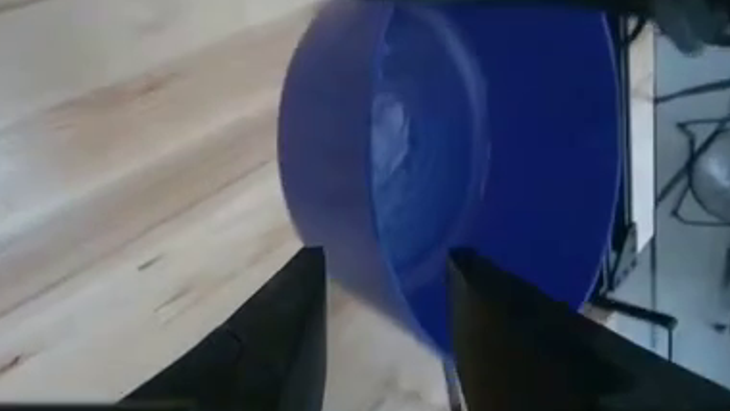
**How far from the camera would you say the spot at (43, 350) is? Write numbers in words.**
Two hundred eighty-six millimetres

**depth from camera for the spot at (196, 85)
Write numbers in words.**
Three hundred thirteen millimetres

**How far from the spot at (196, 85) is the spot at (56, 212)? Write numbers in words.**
Ninety-two millimetres

